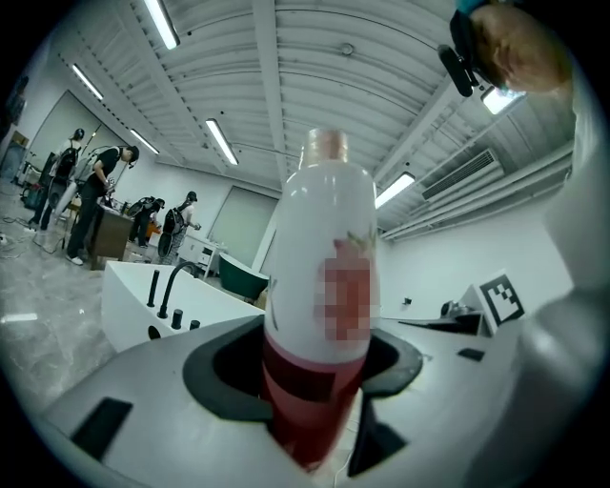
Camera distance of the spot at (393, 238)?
381.7 centimetres

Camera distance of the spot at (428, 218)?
218.8 centimetres

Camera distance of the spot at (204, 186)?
392.2 centimetres

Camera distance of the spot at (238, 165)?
346.5 centimetres

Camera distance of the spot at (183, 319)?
62.6 centimetres

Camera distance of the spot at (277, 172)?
332.9 centimetres

